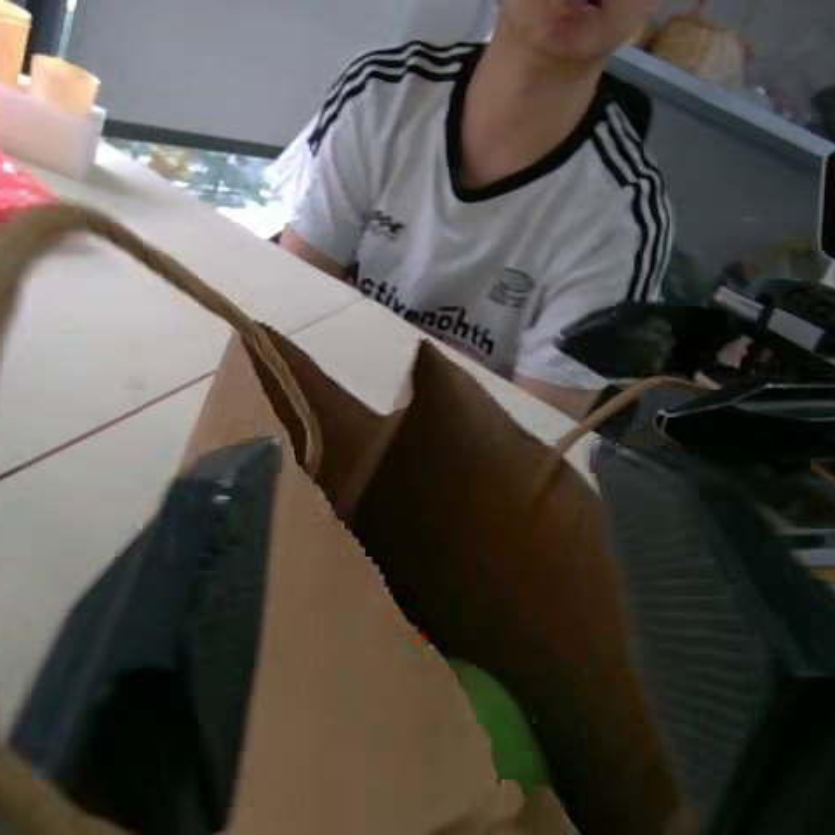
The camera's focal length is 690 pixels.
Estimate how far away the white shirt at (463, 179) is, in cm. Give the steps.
True span ~ 43.5 cm
Endpoints: (325, 101), (658, 290)
Span in the image = sqrt((658 - 325)**2 + (290 - 101)**2) = 383 px
Distance from the camera = focal length * true span / span in the image = 690 * 43.5 / 383 = 78.4 cm
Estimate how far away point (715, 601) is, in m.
0.07
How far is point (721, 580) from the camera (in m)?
0.07
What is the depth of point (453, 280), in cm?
81.7
